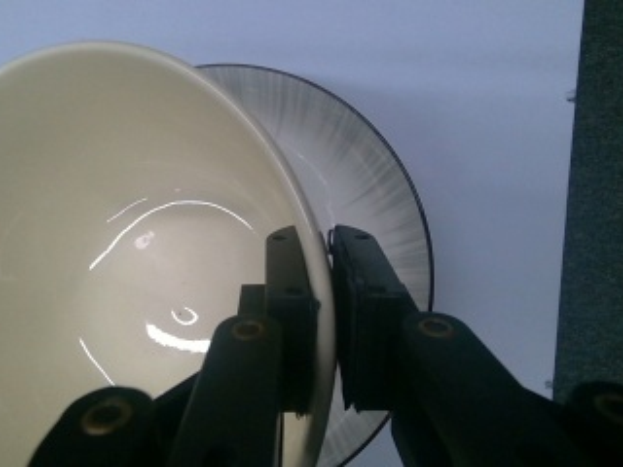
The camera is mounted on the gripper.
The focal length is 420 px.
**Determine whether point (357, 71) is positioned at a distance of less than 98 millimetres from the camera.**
no

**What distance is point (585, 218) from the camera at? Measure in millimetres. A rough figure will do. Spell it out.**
eight hundred eighty-one millimetres

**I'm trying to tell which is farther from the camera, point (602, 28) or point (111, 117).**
point (602, 28)

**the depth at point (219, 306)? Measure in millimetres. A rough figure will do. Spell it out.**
one hundred thirty-seven millimetres

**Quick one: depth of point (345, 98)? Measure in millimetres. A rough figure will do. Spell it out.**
two hundred nine millimetres

